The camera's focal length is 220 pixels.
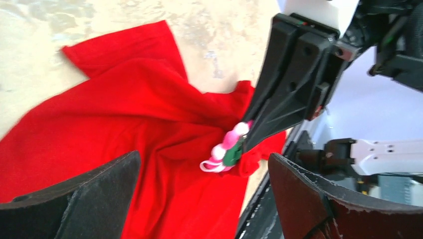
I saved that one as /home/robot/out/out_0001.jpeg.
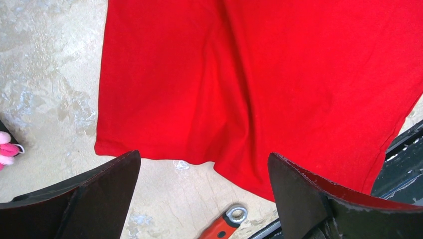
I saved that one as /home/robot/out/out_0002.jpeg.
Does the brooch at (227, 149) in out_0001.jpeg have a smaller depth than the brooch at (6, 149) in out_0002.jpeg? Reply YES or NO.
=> YES
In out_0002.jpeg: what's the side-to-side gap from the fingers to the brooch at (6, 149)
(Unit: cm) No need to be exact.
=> left by 23 cm
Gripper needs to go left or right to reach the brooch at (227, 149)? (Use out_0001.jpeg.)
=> right
